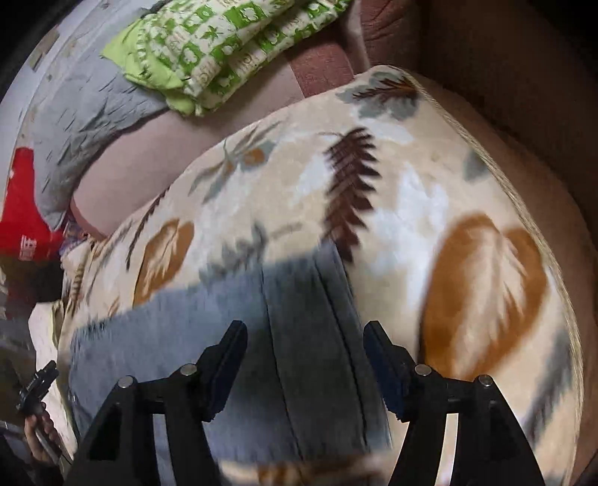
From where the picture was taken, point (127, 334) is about 9.7 inches away.
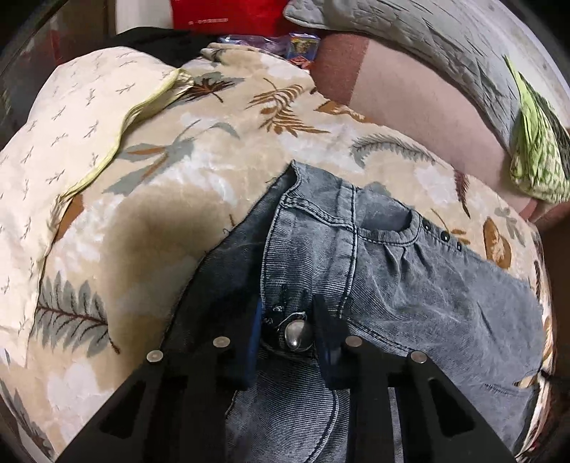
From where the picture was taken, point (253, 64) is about 11.8 inches away.
